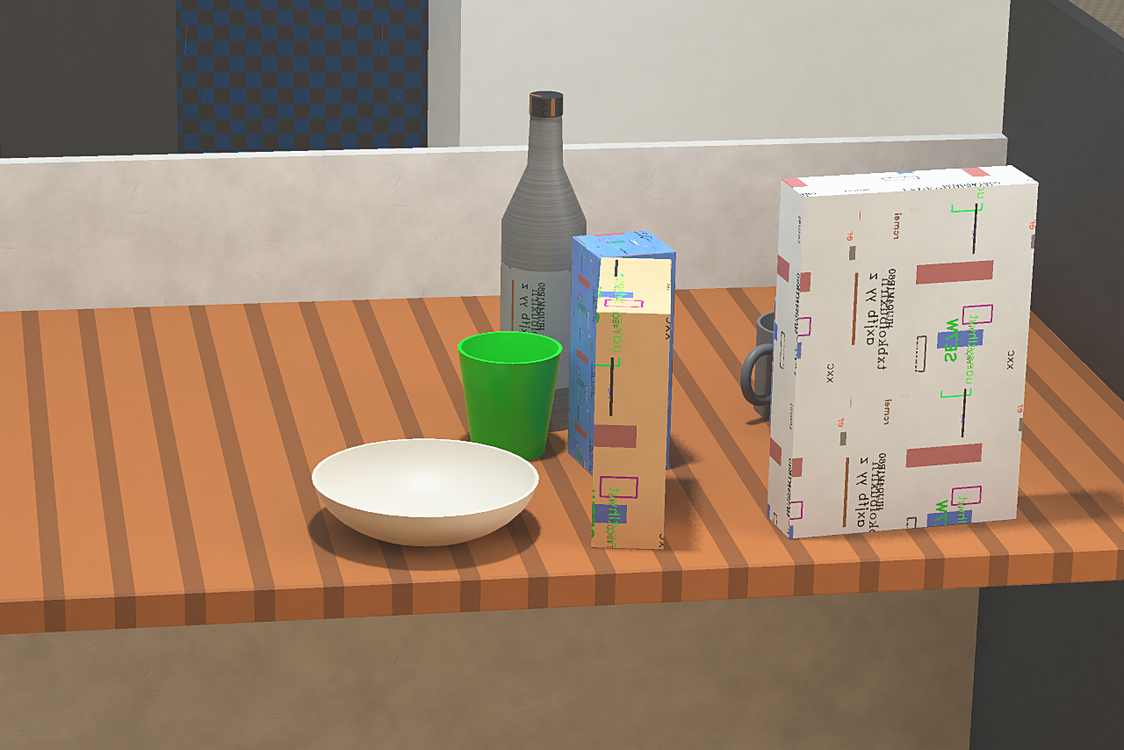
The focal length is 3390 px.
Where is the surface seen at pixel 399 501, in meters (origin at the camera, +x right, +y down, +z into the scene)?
(-0.136, 0.107, 2.850)

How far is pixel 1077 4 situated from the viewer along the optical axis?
5141 mm

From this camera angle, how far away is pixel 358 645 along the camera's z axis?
352.6 cm

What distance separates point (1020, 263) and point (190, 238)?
0.943 meters

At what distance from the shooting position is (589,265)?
2891mm

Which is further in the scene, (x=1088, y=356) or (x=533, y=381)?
(x=1088, y=356)

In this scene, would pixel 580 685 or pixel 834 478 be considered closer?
pixel 834 478

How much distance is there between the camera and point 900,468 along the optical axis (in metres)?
2.806

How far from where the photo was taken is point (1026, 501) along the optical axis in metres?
2.894

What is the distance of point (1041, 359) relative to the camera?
326.7 cm

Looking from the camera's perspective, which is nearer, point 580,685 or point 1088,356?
point 1088,356

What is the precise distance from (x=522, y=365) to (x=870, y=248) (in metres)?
0.352

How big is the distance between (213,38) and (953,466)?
356.0 centimetres

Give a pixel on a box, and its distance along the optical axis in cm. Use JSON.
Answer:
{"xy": [630, 403], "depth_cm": 273.1}

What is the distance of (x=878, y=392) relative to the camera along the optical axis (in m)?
2.779

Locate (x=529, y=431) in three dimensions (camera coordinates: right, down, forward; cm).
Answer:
(-2.9, 4.9, 295.5)

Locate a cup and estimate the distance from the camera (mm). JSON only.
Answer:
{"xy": [509, 389], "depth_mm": 2931}

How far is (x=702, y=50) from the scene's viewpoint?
16.222 ft

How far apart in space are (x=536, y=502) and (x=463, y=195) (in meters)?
0.602
